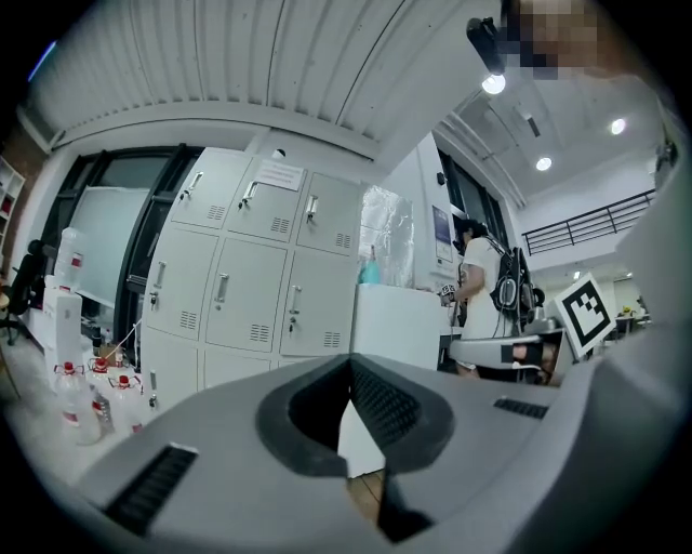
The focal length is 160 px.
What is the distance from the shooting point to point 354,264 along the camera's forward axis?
75.9 centimetres

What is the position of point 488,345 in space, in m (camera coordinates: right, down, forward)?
(0.143, 0.071, 0.129)

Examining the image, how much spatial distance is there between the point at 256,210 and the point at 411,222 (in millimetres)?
955

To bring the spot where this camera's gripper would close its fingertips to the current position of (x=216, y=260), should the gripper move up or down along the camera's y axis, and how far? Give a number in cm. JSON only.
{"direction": "up", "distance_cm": 11.7}

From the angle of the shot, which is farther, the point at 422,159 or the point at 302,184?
the point at 422,159

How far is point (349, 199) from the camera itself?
2.675 ft

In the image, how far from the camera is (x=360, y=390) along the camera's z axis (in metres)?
0.093

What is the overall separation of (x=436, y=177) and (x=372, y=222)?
1.946m

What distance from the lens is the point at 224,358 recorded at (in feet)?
1.605

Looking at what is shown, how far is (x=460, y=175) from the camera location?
3214mm

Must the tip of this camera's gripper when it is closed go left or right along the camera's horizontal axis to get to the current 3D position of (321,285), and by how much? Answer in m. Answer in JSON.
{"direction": "left", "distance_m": 0.121}

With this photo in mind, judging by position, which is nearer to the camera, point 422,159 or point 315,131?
point 315,131

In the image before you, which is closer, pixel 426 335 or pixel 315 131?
pixel 426 335

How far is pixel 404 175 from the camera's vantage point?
174.0 centimetres

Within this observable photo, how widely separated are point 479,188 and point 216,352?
6034mm

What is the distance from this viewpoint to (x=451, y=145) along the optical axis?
2803mm

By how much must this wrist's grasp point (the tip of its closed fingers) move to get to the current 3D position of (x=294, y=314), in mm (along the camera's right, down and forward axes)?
(-221, 97, 511)

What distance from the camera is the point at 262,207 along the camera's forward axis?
638 millimetres

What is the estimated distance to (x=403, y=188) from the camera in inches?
66.12

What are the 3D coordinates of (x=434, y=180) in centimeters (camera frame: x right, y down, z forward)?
(122.7, -138.0, 198.6)

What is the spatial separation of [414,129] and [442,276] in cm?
148.6

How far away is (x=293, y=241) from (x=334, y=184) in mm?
397

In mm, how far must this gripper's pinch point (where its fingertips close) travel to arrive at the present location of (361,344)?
600

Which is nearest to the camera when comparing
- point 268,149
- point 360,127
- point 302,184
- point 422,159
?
point 302,184

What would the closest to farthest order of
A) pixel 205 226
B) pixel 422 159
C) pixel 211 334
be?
pixel 211 334, pixel 205 226, pixel 422 159

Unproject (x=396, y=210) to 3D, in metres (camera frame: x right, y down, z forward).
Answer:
(0.324, -0.446, 1.036)

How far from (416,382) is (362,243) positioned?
0.851 m
